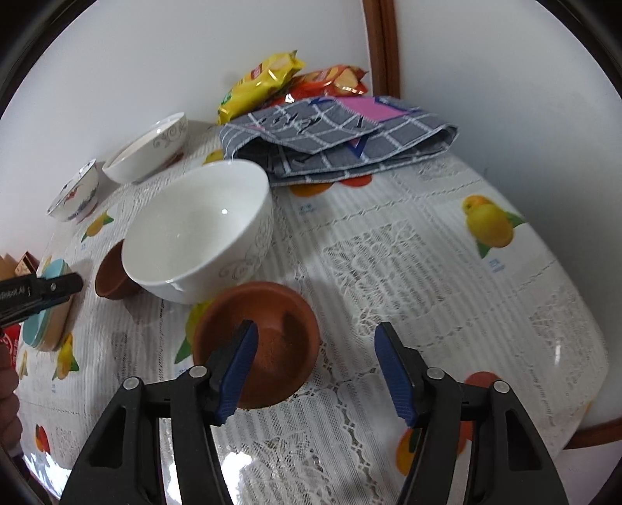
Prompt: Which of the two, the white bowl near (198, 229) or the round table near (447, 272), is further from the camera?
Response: the white bowl

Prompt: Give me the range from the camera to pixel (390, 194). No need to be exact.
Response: 8 inches

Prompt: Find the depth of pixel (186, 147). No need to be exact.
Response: 15 inches

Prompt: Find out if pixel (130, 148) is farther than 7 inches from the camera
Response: yes

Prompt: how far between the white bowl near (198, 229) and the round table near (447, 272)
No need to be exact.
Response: 8 inches

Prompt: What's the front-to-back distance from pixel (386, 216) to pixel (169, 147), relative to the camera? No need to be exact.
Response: 5 inches

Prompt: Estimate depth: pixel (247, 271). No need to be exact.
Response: 6 inches

